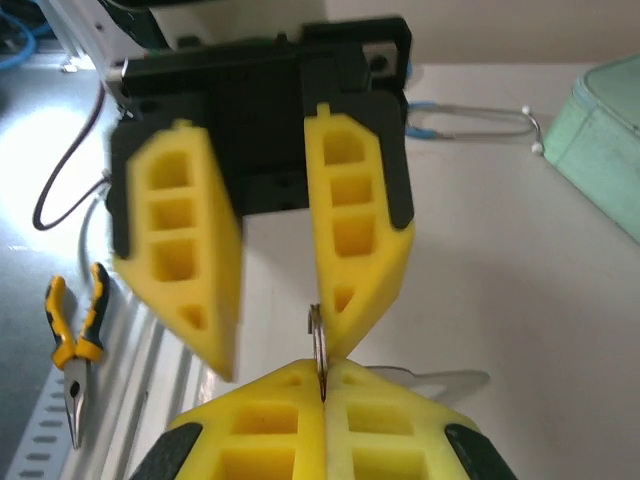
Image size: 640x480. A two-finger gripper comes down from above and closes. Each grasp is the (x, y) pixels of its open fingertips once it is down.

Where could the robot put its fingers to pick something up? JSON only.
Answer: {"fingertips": [[48, 364], [117, 339]]}

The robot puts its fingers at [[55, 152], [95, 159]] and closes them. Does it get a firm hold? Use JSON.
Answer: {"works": true}

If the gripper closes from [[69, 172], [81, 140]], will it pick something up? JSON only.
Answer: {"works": false, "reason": "slips"}

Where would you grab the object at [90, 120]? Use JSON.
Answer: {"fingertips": [[76, 131], [88, 164]]}

